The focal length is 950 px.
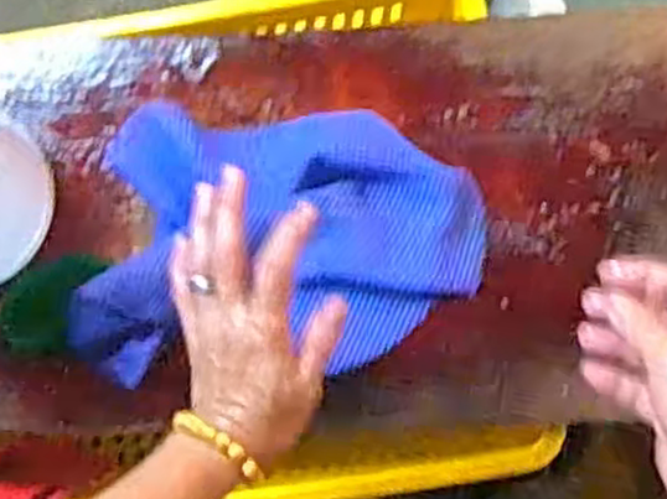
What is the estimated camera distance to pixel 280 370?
54.4 cm

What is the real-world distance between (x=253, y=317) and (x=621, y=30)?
40.7 cm

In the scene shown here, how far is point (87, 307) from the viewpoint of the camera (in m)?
0.694

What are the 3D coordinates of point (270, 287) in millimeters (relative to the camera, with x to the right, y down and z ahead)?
(-36, 22, 542)

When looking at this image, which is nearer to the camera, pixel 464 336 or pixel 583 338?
pixel 583 338

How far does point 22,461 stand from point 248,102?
0.362m

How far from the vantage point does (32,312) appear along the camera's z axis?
0.771 metres

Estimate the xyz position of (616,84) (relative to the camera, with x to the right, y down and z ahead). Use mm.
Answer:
(220, -129, 758)

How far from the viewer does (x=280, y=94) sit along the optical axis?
2.482 ft

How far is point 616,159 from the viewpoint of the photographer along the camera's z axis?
2.451 ft

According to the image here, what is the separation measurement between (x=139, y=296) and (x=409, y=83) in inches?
10.67

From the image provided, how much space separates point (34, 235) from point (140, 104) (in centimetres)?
13.6

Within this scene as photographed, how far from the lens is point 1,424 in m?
0.784

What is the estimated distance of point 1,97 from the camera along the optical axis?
742 mm

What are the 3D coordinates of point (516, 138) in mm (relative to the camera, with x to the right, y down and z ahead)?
(141, -87, 749)

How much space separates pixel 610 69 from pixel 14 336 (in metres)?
0.527

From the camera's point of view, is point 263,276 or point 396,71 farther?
point 396,71

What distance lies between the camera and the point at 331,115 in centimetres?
72.2

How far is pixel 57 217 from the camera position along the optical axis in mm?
763

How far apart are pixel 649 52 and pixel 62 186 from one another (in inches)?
18.84
